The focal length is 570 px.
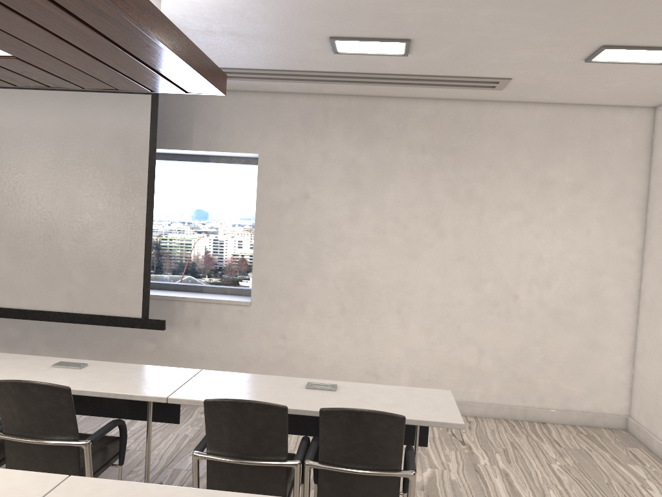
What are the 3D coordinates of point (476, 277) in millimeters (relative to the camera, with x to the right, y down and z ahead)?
(1358, 272, 5339)

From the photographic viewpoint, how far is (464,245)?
5.33 m

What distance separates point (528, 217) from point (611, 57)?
1.79 m

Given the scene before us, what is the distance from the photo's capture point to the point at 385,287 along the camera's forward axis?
17.8 feet

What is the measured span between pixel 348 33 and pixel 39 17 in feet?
6.28

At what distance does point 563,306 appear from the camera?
17.3 feet

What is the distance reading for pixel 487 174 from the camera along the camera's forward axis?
5292 mm

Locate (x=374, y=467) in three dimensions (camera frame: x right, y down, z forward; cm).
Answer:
(19, 98, 256)

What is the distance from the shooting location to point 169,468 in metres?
3.89

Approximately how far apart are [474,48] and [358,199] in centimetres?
197

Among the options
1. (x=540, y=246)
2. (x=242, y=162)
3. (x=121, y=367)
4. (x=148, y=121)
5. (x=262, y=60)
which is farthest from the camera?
(x=242, y=162)

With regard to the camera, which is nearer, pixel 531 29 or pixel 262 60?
pixel 531 29

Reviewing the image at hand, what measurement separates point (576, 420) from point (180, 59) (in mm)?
4640

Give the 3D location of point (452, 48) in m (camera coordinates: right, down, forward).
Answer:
(0.81, -1.33, 3.81)

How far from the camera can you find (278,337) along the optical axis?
18.1 ft

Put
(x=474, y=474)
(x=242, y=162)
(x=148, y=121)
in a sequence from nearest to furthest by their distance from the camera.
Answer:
(x=474, y=474) → (x=148, y=121) → (x=242, y=162)

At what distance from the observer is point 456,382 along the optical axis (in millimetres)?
5395

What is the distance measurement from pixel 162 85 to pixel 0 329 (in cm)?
385

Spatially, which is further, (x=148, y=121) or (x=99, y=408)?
(x=148, y=121)

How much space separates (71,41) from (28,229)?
118 inches

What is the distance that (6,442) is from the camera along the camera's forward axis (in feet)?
8.96

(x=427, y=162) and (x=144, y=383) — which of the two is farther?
(x=427, y=162)

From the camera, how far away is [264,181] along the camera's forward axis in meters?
5.48
